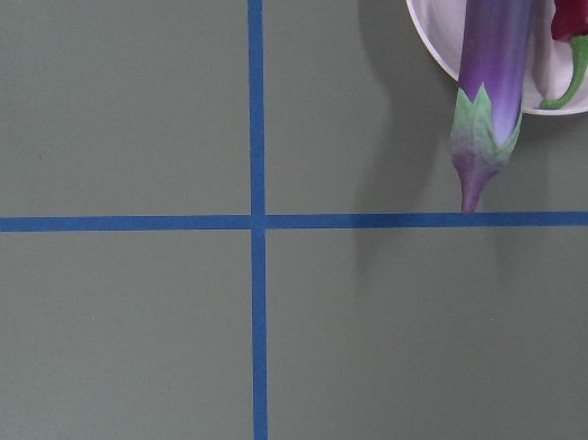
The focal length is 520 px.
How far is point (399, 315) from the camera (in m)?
0.374
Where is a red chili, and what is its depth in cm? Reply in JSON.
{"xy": [582, 22], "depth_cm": 32.3}
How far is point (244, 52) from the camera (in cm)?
35.9
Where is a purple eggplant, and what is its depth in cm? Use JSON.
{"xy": [496, 34], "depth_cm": 30.4}
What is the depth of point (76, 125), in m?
0.363
